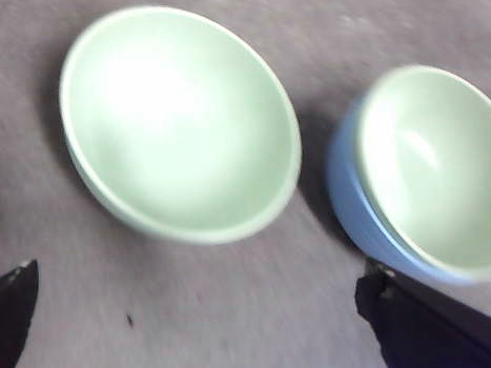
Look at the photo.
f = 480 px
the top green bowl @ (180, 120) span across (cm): 13.8
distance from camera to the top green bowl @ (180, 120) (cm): 31.2
